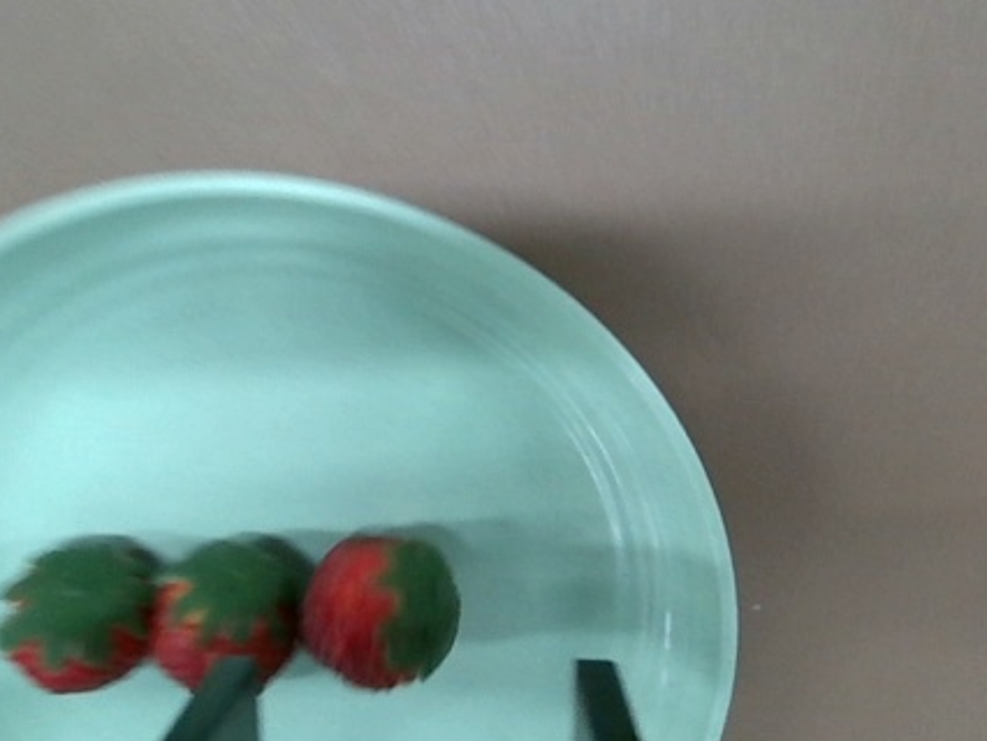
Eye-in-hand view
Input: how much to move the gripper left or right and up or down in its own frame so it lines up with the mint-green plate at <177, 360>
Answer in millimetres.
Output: Left by 52mm / up by 61mm
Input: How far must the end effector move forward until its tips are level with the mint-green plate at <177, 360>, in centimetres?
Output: About 3.2cm
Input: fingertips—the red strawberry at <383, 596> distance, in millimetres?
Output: About 23mm
